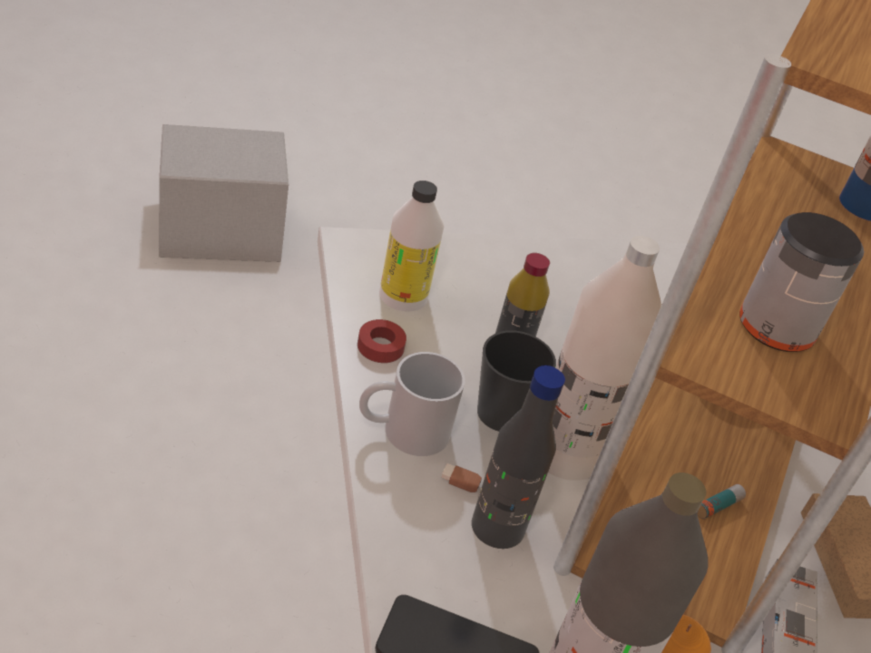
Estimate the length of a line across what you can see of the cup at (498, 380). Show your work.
Physical span ≈ 10.6 cm
Edge pixels: (477, 406), (534, 336)
Apparent span = √((534 - 477)² + (406 - 336)²) = 90 px
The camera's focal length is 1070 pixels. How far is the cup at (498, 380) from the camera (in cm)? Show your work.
Distance from the camera = focal length · physical span / apparent span = 1070 · 10.6 / 90 = 126.0 cm
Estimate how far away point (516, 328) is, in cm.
133.6
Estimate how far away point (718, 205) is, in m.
0.818
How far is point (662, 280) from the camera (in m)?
1.556
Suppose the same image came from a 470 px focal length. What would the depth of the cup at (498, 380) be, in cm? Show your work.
Distance from the camera = focal length · physical span / apparent span = 470 · 10.6 / 90 = 55.4 cm
